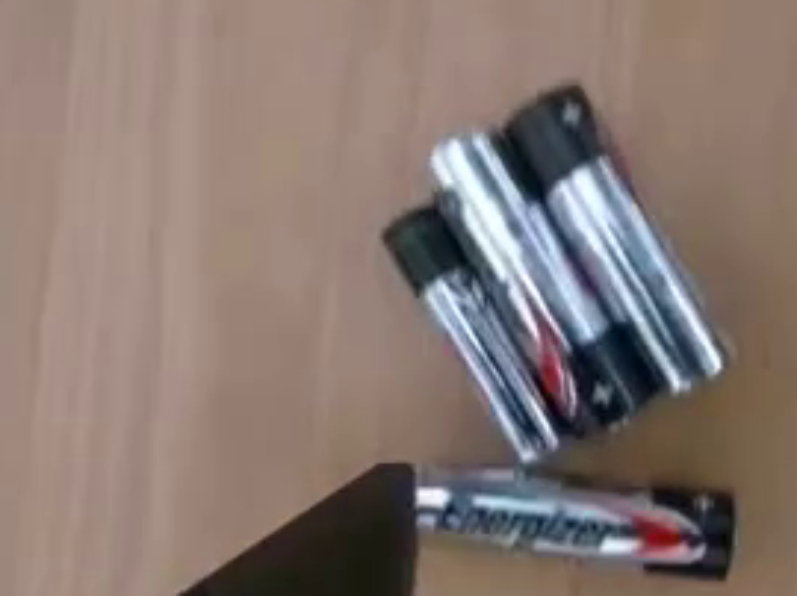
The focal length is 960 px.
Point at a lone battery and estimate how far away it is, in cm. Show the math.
Pixel: (568, 520)
Edges: (571, 555), (580, 479)
Size in the image = √((580 − 571)² + (555 − 479)²) = 77 px
Physical size ≈ 1.2 cm
Distance from the camera = focal length × physical size ÷ size in the image = 960 × 1.2 ÷ 77 = 15.0 cm
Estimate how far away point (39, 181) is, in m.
0.158
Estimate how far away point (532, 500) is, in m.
0.146
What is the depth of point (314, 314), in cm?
15.7
